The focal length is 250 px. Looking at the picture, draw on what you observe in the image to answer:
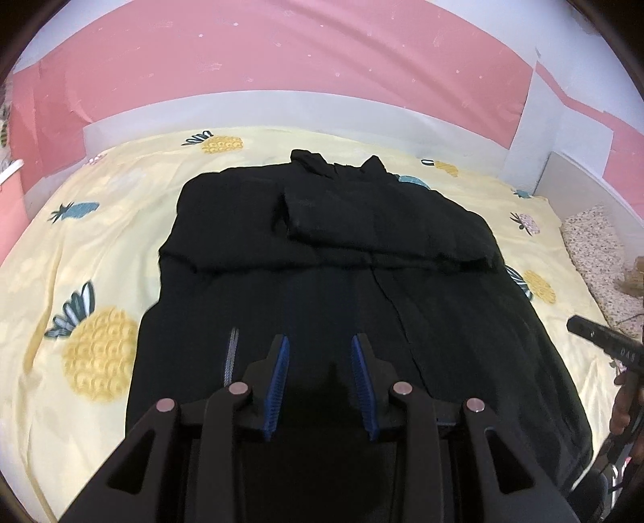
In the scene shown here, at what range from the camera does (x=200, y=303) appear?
19.4 centimetres

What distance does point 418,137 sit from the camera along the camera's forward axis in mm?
679

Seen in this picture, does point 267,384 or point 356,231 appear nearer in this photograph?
point 267,384

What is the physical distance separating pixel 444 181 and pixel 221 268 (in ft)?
2.21

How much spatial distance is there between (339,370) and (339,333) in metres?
0.03

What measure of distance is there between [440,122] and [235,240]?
788 millimetres

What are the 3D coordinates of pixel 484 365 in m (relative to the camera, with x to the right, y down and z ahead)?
(0.155, 0.084, 0.182)

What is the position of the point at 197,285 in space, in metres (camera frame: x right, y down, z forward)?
(-0.110, 0.010, 0.209)

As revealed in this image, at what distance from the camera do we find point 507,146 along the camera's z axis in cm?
68.2

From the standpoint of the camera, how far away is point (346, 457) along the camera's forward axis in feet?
0.42

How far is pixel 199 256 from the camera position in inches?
9.16

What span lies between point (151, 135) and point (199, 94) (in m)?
0.20

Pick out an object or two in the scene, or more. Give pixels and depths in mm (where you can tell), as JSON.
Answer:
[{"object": "black garment", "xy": [330, 250], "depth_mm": 260}, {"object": "pink wall", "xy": [282, 52]}]

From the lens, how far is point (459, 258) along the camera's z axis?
279 mm

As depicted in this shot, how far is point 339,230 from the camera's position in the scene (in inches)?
10.43

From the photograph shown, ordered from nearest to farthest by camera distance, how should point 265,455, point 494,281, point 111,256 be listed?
point 265,455 → point 111,256 → point 494,281

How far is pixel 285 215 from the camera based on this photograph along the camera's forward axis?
0.922 ft

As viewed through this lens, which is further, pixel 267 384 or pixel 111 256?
pixel 111 256
